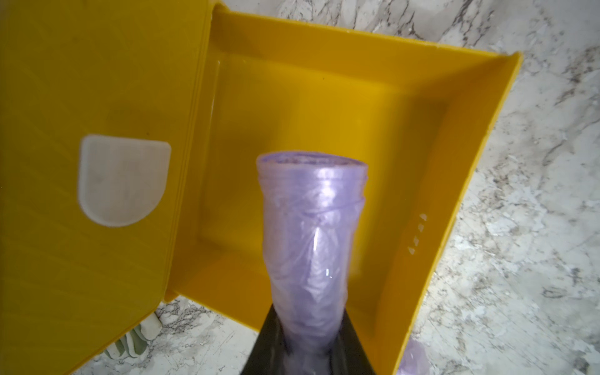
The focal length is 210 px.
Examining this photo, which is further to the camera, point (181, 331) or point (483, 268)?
point (181, 331)

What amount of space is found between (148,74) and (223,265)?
161 millimetres

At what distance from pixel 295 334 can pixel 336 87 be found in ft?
0.52

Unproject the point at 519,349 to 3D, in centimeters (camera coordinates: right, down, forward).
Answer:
(16.5, 11.2, 15.9)

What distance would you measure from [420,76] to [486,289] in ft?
0.51

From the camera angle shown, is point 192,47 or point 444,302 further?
point 444,302

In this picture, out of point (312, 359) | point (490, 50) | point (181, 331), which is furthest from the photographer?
point (181, 331)

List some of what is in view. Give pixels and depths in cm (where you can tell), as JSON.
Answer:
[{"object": "open drawer", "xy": [357, 35]}, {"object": "lilac roll", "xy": [312, 233], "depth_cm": 6.1}]

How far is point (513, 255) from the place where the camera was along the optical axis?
152 millimetres

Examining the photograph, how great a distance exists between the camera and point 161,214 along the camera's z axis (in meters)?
0.13

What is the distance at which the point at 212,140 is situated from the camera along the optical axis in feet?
0.66

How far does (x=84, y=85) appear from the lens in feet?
0.26

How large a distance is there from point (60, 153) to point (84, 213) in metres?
0.03

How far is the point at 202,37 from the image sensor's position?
11.9 cm

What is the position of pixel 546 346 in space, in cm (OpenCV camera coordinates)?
(17.9, 10.7, 15.3)

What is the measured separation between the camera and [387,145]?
0.16m

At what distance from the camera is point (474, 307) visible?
164mm

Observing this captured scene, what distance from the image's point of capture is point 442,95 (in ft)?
0.47
